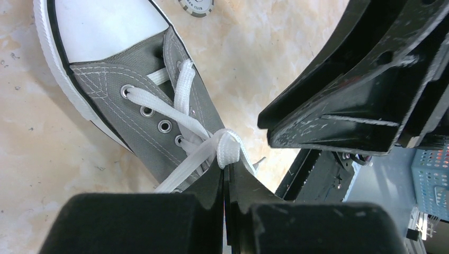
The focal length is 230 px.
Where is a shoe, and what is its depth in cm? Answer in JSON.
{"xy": [124, 69], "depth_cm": 13.5}
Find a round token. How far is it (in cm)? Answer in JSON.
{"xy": [203, 10], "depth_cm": 21.7}
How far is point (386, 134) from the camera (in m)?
0.149
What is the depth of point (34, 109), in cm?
14.5
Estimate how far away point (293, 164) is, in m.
0.332
